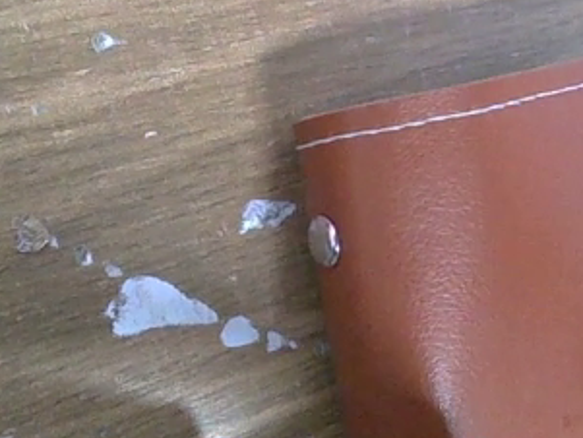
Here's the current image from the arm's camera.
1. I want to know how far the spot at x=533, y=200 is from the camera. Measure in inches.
4.1
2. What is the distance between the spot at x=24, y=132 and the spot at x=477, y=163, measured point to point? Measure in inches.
2.2
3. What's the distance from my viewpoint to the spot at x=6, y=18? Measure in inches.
3.4
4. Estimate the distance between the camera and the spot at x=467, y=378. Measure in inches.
3.9
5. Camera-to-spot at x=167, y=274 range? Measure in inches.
3.8
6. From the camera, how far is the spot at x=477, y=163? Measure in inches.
3.9
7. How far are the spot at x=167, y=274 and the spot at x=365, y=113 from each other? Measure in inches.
1.2
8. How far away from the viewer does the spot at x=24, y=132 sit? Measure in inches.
3.5
